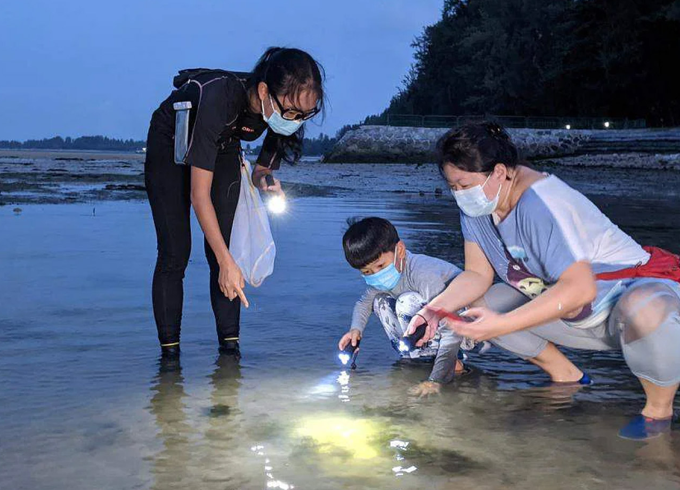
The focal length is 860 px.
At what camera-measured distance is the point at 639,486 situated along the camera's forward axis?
8.28 ft

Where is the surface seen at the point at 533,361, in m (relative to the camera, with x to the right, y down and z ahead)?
(0.86, 0.52, 3.80)

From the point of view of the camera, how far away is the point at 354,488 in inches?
99.0

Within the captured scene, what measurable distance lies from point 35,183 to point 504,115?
3883cm

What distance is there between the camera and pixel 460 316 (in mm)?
3436

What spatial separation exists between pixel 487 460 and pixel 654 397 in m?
0.80

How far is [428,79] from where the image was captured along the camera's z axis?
2678 inches

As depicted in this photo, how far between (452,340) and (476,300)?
0.21 m

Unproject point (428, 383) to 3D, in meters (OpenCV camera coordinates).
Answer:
(0.39, 0.61, 3.75)

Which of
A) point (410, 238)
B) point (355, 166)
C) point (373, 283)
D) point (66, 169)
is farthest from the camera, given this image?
point (355, 166)

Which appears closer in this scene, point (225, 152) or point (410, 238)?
point (225, 152)

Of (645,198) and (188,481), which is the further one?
(645,198)

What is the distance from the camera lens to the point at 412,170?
1153 inches

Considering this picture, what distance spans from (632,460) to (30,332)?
10.3 ft

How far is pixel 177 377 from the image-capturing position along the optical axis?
3.79 meters

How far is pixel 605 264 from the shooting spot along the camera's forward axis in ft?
10.8

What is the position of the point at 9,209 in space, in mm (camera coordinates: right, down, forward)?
(-4503, -479, 11818)

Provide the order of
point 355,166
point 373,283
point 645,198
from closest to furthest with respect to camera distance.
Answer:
point 373,283 → point 645,198 → point 355,166

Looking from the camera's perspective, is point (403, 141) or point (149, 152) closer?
point (149, 152)

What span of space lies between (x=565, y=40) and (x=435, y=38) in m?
17.6

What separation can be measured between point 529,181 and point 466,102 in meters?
54.3

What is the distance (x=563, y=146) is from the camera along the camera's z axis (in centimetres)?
3721

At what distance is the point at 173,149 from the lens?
4.08 meters
